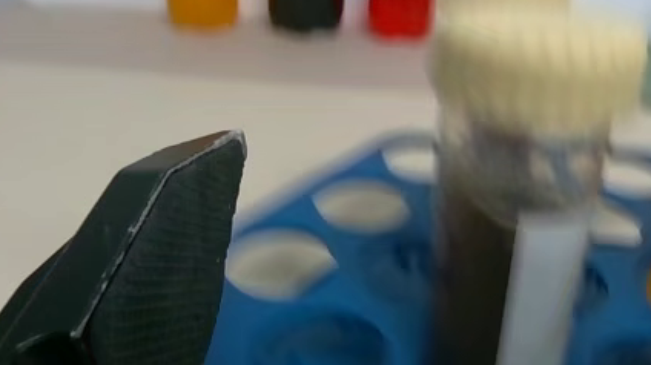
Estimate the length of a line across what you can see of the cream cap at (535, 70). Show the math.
Physical size ≈ 3.7 cm
Edges: (431, 56), (641, 85)
Size in pixels = √((641 - 431)² + (85 - 56)²) = 212 px
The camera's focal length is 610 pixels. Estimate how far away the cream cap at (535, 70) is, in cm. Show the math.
Depth = focal length × physical size / size in pixels = 610 × 3.7 / 212 = 10.6 cm
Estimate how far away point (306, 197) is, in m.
0.189
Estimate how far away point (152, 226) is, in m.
0.069
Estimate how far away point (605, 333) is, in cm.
14.2
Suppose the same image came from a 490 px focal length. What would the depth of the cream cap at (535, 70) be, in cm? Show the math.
Depth = focal length × physical size / size in pixels = 490 × 3.7 / 212 = 8.6 cm
